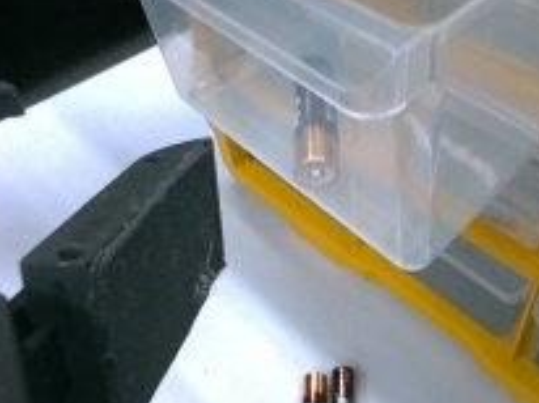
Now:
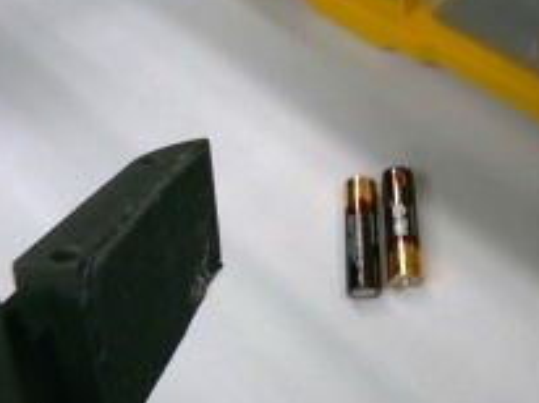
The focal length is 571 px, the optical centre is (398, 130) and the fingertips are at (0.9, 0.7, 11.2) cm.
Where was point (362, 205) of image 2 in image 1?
[316, 396]
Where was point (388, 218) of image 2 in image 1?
out of view
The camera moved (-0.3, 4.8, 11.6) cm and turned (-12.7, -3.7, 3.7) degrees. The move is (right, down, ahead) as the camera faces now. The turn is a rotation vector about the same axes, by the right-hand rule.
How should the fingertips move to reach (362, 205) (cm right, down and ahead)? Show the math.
Match in image 1: (316, 396)
Lens distortion: too large to triangulate
Depth by eye ≈ 23.2 cm
Right of the camera = (x - centre x) · depth / focal length = (362 - 398) · 23.2 / 571 = -1.5 cm
Down from the camera = (y - centre y) · depth / focal length = (205 - 130) · 23.2 / 571 = 3.0 cm
From the fingertips = (right, down, depth) - fingertips = (-1.5, 3.0, 23.2) - (0.9, 0.7, 11.2) = (-2.4, 2.3, 12.0) cm
Is that point where the fingertips would close? no
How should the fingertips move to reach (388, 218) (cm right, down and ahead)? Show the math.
Match in image 1: out of view, so can't triangulate
Depth by eye ≈ 22.9 cm
Right of the camera = (x - centre x) · depth / focal length = (388 - 398) · 22.9 / 571 = -0.4 cm
Down from the camera = (y - centre y) · depth / focal length = (218 - 130) · 22.9 / 571 = 3.5 cm
From the fingertips = (right, down, depth) - fingertips = (-0.4, 3.5, 22.9) - (0.9, 0.7, 11.2) = (-1.3, 2.8, 11.7) cm
Is that point where the fingertips would close? no
